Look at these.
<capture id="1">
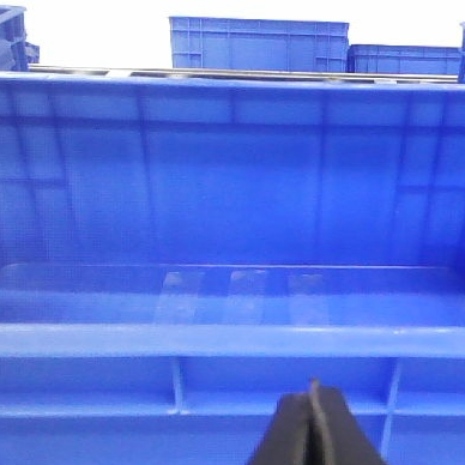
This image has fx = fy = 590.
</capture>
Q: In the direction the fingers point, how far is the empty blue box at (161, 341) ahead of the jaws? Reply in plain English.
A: Along where the gripper points, the separation between its tips and the empty blue box at (161, 341) is 5.8 cm.
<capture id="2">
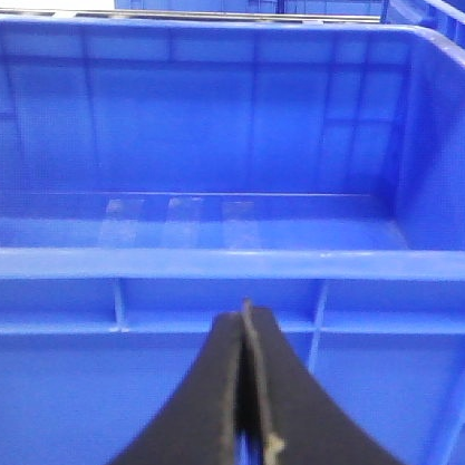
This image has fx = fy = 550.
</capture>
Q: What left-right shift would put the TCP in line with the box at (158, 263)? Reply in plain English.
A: The horizontal offset in the image from the tool tip to the box at (158, 263) is 2.7 cm left.
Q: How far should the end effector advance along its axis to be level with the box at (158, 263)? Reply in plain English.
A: To be level with the box at (158, 263), the gripper must still advance 5.9 cm.
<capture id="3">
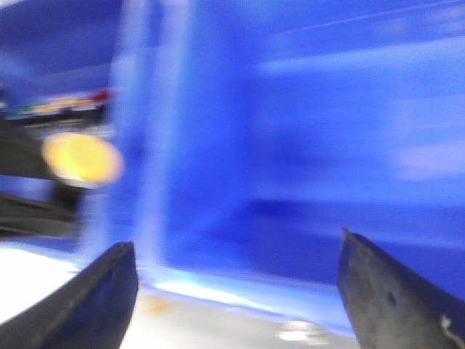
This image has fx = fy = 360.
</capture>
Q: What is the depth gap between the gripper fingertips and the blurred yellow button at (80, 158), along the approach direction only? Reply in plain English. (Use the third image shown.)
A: Only counting the approach direction, the blurred yellow button at (80, 158) is forward of the fingertip plane by 11.4 cm.
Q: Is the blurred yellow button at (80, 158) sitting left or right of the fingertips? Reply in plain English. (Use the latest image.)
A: To line up with the blurred yellow button at (80, 158), the gripper must shift left.
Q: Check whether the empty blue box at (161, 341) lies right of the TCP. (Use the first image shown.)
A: no
